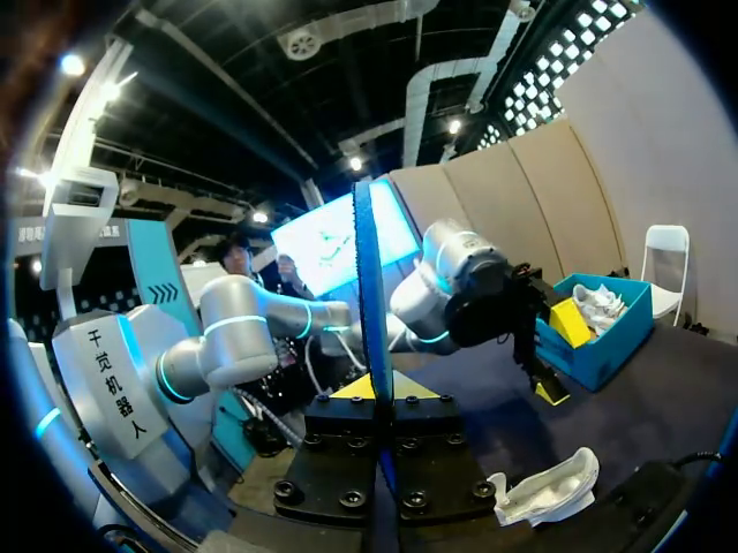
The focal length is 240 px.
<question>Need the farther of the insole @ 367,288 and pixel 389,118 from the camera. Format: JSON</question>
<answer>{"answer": "pixel 389,118"}</answer>
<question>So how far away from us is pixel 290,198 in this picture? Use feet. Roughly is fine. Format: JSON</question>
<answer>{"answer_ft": 17}</answer>
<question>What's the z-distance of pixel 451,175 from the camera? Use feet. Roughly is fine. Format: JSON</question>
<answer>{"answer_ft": 7}</answer>
